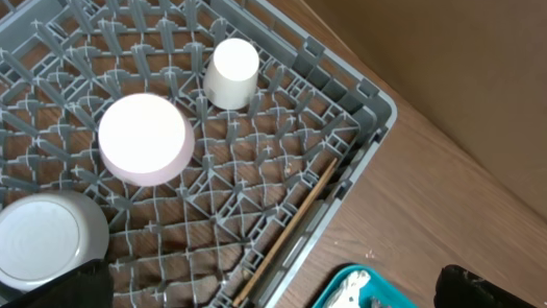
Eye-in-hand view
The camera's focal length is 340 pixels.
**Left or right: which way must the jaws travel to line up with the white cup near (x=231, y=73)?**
left

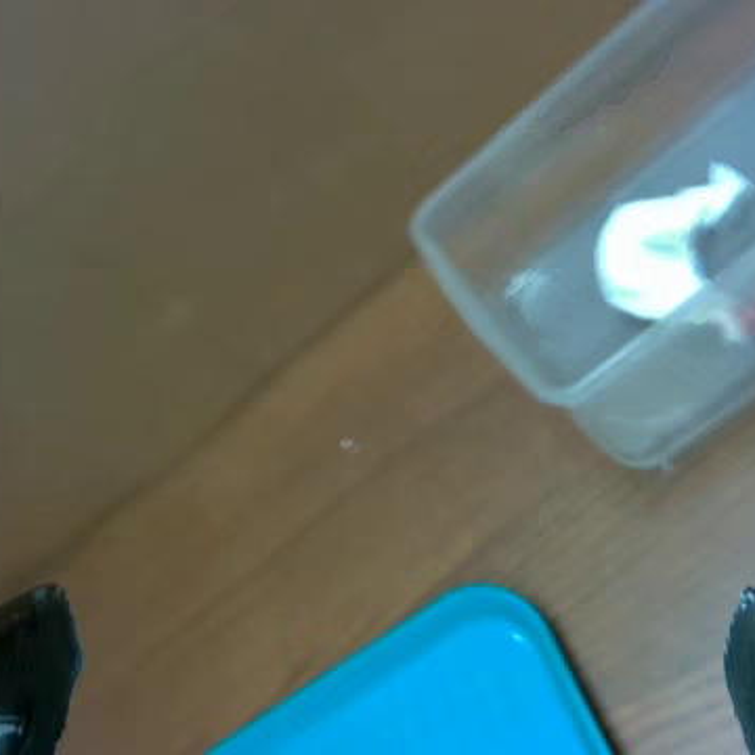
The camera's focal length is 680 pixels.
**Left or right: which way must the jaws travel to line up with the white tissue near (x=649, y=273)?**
right

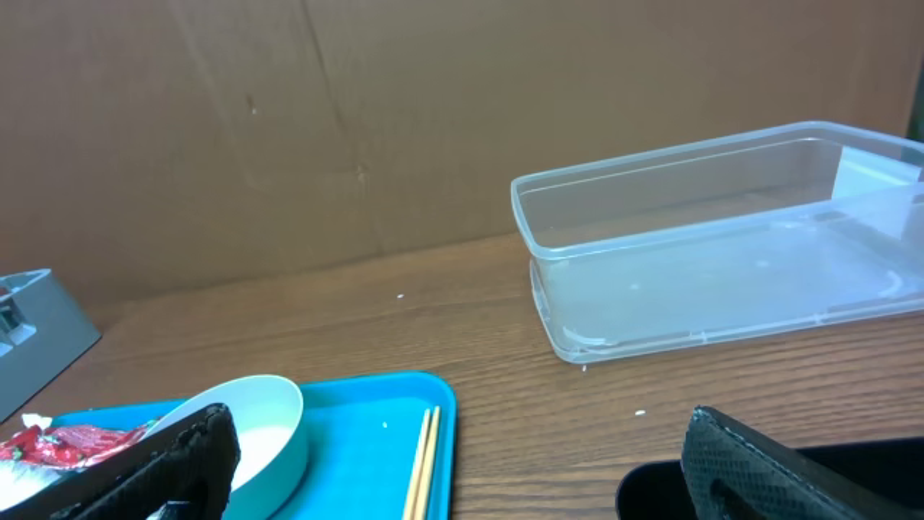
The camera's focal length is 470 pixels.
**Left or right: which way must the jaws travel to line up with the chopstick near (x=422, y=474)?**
left

